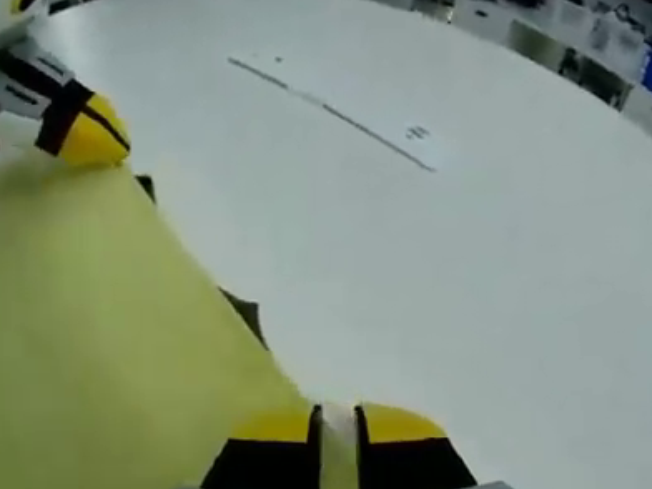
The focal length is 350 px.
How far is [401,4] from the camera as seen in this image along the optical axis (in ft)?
7.80

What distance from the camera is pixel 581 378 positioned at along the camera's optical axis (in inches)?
5.39

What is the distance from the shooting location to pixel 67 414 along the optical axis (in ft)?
0.34

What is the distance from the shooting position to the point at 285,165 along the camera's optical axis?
0.758 ft

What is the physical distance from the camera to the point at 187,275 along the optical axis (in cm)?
15.8

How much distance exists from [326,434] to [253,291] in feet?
0.24

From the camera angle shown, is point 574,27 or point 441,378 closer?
point 441,378

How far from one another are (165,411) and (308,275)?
92 millimetres

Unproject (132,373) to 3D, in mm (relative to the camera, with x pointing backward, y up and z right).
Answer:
(-120, -51, -79)

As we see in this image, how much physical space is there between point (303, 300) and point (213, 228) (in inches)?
2.63

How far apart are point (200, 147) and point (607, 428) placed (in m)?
0.31

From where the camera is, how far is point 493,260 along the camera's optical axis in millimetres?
188

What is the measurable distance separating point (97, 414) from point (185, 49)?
1.556ft

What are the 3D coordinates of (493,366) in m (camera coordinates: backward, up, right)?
(-0.142, -0.056, 0.077)

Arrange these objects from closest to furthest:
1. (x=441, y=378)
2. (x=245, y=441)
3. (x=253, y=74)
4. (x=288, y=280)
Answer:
(x=245, y=441) < (x=441, y=378) < (x=288, y=280) < (x=253, y=74)

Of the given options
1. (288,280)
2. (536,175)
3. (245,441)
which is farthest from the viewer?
(536,175)

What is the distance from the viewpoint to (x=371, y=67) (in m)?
0.39

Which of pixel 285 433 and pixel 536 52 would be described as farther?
pixel 536 52

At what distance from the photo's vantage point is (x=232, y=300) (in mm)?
152

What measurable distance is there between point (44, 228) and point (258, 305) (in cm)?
14.8

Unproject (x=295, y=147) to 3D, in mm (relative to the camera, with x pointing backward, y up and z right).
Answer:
(-247, 70, -22)

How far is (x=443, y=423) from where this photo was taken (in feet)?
0.41

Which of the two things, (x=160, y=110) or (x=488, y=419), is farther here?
(x=160, y=110)
